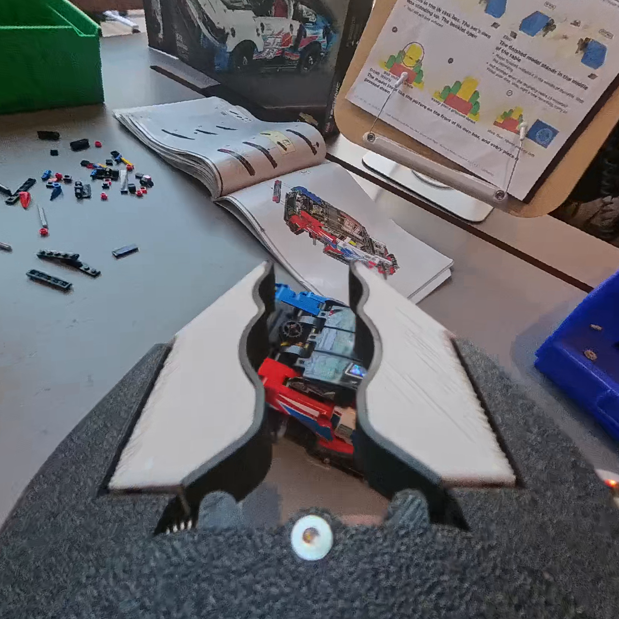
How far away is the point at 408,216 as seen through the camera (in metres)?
0.534

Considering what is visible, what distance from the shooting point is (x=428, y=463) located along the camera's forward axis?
0.216 feet

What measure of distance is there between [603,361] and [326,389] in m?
0.360

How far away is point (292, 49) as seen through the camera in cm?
58.5

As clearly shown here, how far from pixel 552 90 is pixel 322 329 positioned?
0.437m

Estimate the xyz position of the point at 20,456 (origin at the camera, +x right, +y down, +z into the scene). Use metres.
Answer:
(-0.195, 0.099, 0.252)

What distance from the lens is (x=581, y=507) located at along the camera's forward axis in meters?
0.060

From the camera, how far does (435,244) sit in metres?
0.504

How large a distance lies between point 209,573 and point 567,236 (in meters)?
0.710

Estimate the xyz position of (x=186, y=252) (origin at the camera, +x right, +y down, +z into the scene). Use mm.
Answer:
(-135, -64, 403)

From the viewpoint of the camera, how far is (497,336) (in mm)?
412

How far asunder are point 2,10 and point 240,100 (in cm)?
37.0

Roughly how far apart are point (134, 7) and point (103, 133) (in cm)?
47.7

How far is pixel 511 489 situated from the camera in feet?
0.205

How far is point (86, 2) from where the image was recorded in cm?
69.8

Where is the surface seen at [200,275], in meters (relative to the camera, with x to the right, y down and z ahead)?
(-0.115, -0.036, 0.386)

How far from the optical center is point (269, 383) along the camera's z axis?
266 mm
